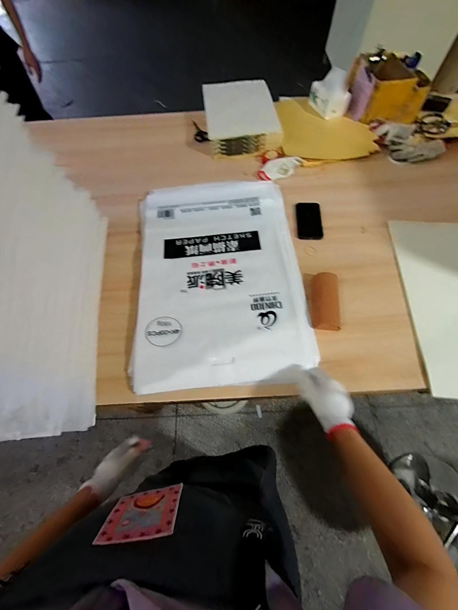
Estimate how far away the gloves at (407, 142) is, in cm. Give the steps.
Endpoints: (377, 137), (444, 142)
Real size: about 24.6 cm
Size in the image = sqrt((444 - 377)^2 + (142 - 137)^2) = 67 px
Focal length: about 260 px
Depth = focal length * real size / size in the image = 260 * 24.6 / 67 = 95.5 cm
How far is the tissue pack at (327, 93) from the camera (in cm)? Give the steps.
Endpoints: (331, 67), (331, 119)
Real size: about 20.8 cm
Size in the image = 119 - 67 = 52 px
Depth = focal length * real size / size in the image = 260 * 20.8 / 52 = 104.0 cm
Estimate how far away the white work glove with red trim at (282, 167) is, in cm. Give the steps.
Endpoints: (257, 174), (302, 162)
Real size: about 16.5 cm
Size in the image = sqrt((302 - 257)^2 + (174 - 162)^2) = 47 px
Depth = focal length * real size / size in the image = 260 * 16.5 / 47 = 91.3 cm
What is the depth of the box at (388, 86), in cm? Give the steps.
Endpoints: (348, 87), (430, 87)
Real size: about 31.2 cm
Size in the image = 430 - 348 = 82 px
Depth = focal length * real size / size in the image = 260 * 31.2 / 82 = 98.9 cm
